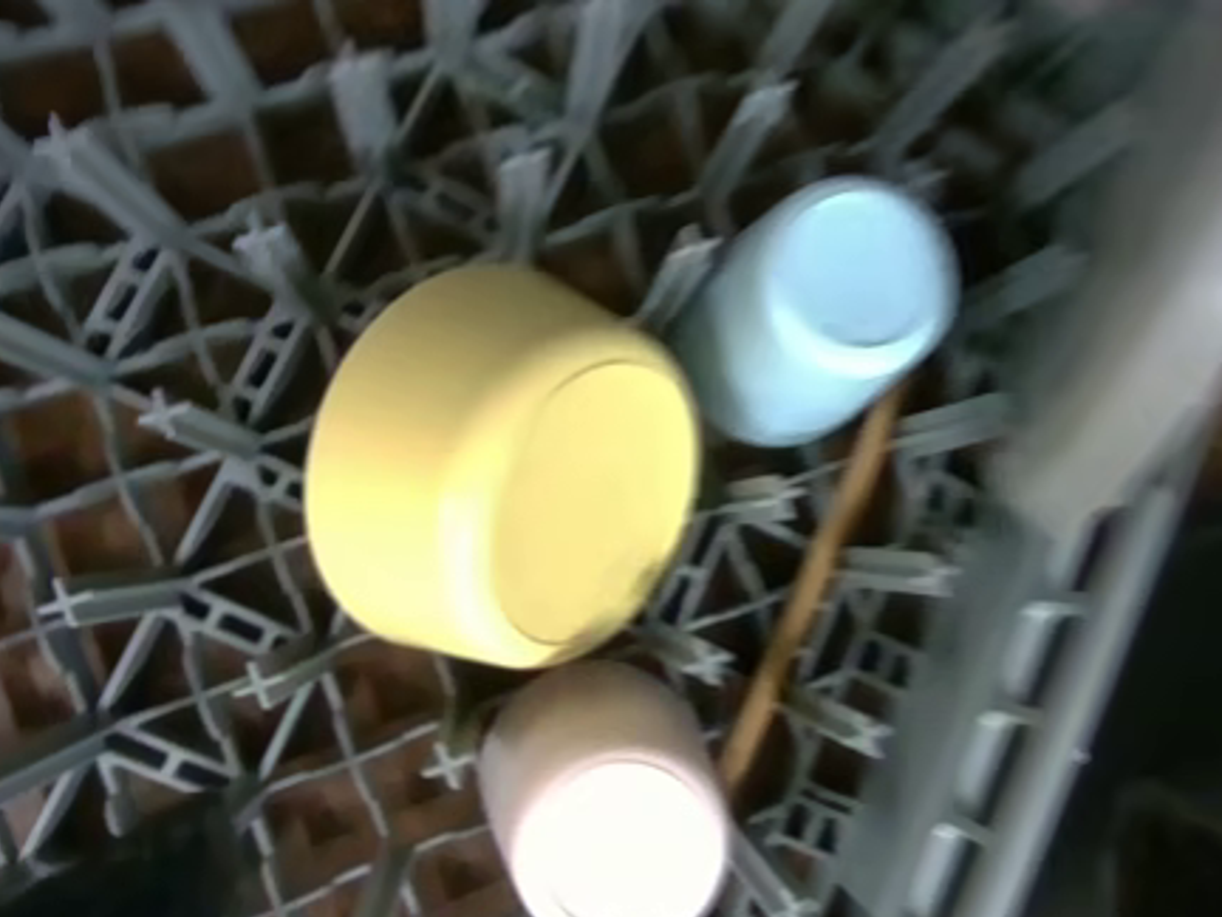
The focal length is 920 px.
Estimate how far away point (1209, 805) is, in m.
0.39
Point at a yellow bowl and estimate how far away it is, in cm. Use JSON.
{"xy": [502, 465], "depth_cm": 21.9}
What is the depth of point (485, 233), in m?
0.33
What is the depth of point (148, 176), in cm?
31.5
